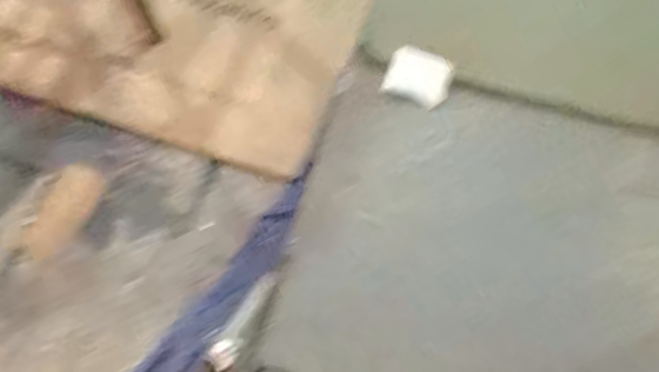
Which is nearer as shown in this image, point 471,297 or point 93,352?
point 471,297

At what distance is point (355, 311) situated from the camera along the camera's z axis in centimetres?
106.7

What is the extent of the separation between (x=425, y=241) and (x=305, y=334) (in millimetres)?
249

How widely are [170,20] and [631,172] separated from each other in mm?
1090

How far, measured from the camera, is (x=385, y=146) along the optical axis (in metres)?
1.18

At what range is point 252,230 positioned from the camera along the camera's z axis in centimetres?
137.6

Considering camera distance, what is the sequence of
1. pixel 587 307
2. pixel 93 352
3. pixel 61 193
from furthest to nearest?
pixel 61 193 → pixel 93 352 → pixel 587 307

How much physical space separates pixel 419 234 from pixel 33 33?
112.4 cm

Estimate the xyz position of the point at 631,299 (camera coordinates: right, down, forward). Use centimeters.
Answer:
(45.5, 17.1, 101.5)

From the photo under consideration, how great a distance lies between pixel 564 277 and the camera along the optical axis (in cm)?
104.4

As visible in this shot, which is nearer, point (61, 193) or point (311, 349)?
point (311, 349)

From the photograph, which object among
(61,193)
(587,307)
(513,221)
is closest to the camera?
(587,307)

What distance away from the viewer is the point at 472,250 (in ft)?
3.59

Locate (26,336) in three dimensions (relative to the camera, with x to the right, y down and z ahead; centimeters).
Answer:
(-59.0, 29.2, 131.2)

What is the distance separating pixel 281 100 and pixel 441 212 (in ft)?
1.68

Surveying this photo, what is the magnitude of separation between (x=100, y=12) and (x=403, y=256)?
1.02 metres

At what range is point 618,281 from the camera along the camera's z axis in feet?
3.35

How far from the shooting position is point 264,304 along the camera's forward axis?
42.16 inches

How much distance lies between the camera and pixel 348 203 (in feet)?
3.74

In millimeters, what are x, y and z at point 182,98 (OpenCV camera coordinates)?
(-333, -200, 1532)

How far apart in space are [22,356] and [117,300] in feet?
0.65

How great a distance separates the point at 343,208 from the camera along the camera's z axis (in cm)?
113.6

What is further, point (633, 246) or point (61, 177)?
point (61, 177)
